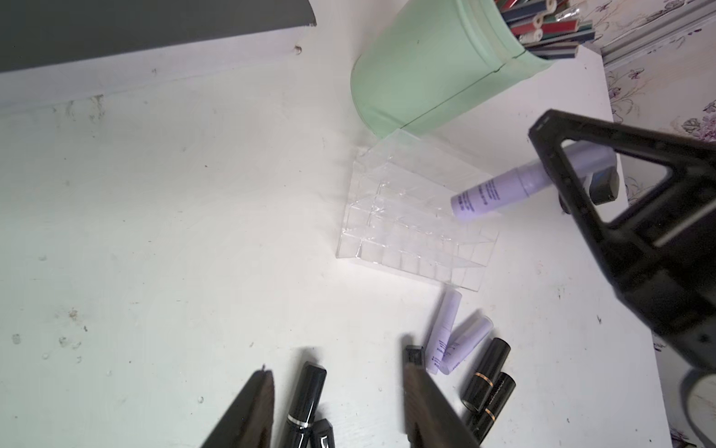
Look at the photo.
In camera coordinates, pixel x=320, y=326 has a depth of 268 mm.
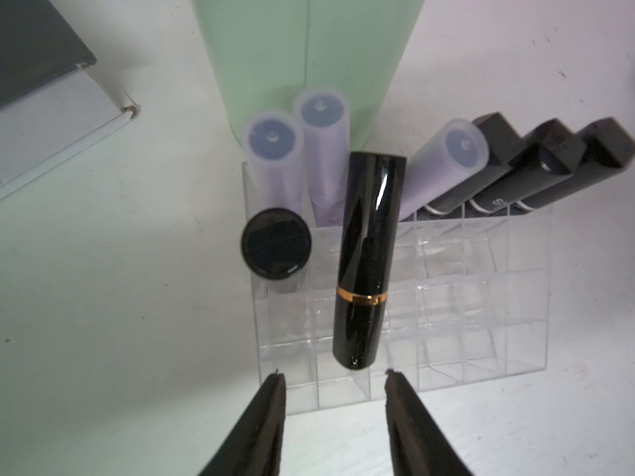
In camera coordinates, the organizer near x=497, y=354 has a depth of 167 mm.
